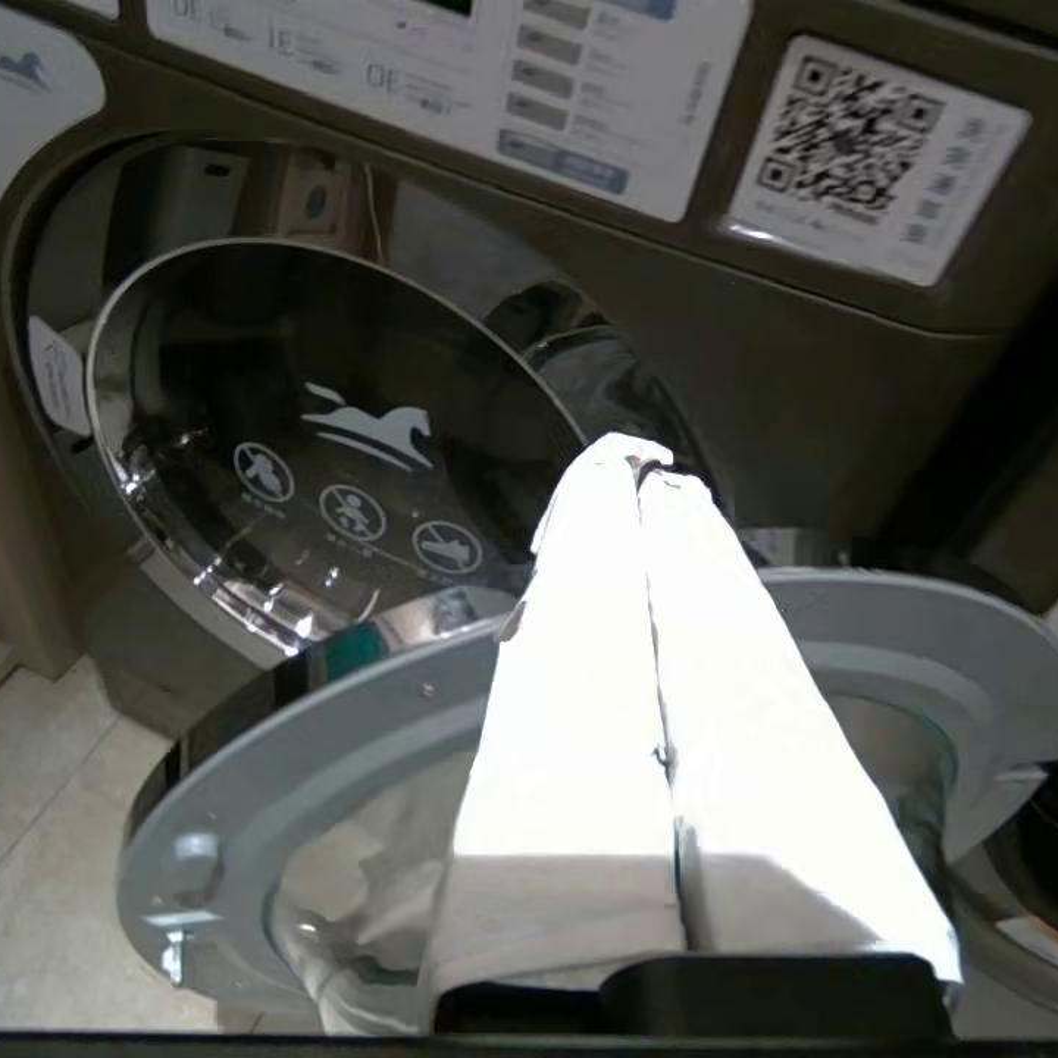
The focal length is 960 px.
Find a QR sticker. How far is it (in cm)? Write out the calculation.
Pixel: (882, 149)
Edge pixels: (760, 130), (980, 207)
Size in pixels = sqrt((980 - 760)^2 + (207 - 130)^2) = 233 px
Real size ≈ 9.7 cm
Distance = focal length * real size / size in pixels = 960 * 9.7 / 233 = 40.0 cm
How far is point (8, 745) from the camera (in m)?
1.210
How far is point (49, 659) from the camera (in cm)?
117.3
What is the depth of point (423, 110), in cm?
44.6
